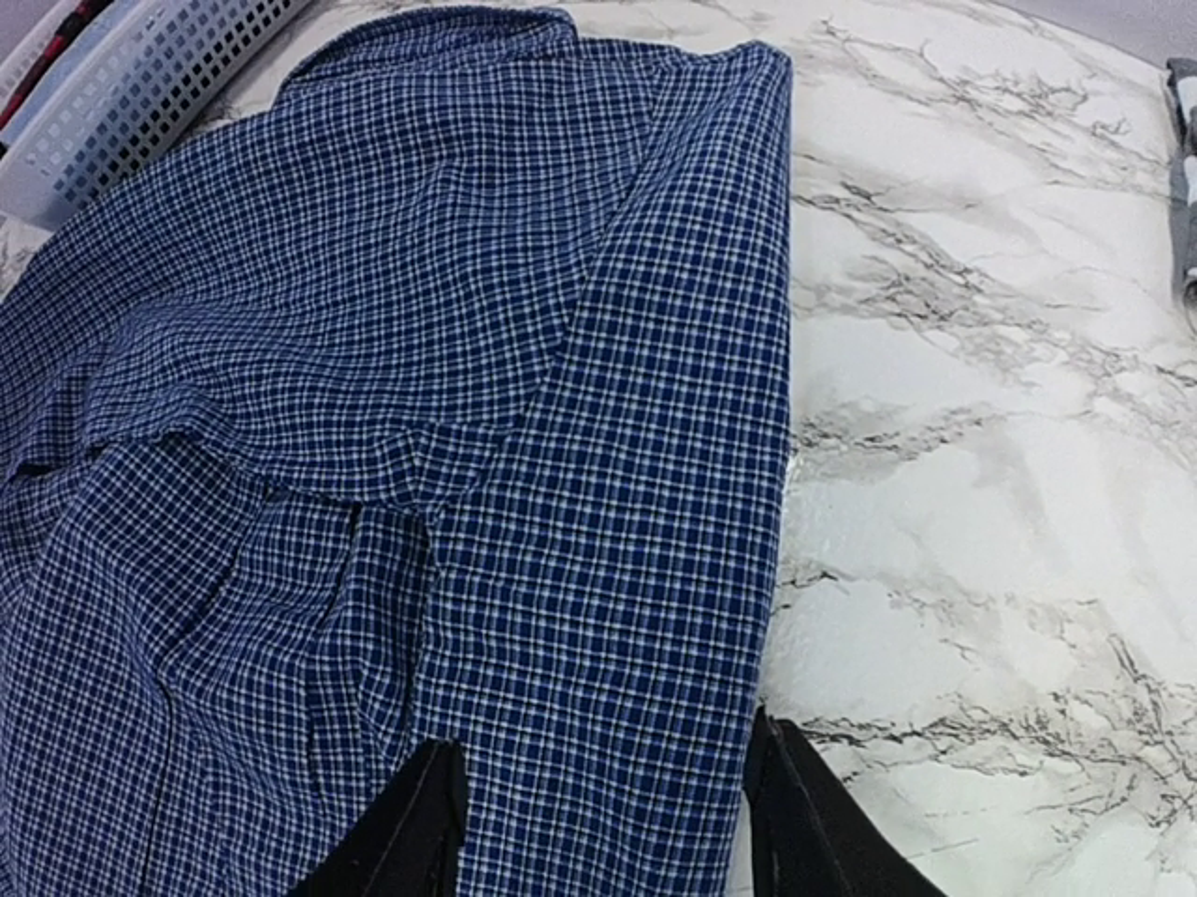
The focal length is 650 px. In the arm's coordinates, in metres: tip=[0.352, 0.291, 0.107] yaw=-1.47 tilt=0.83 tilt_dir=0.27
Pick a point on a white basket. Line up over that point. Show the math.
White basket: at (118, 101)
Where the gripper would land: (639, 731)
Offset right in the picture ≈ -0.283 m
Offset up in the picture ≈ 0.306 m
Picture right, in the arm's axes = (cos(yaw), sin(yaw)) = (cos(-1.47), sin(-1.47)) = (0.101, -0.995)
Picture up, in the arm's axes = (-sin(yaw), cos(yaw)) = (0.995, 0.101)
Move = offset right * picture right + offset up * picture up = -0.283 * (0.101, -0.995) + 0.306 * (0.995, 0.101) = (0.276, 0.312) m
Target = tip + move = (0.352, 0.291) + (0.276, 0.312) = (0.628, 0.603) m
Length of the move = sqrt(0.276^2 + 0.312^2) = 0.417 m
Lined up already (within 0.02 m)? 0.417 >= 0.02, so no
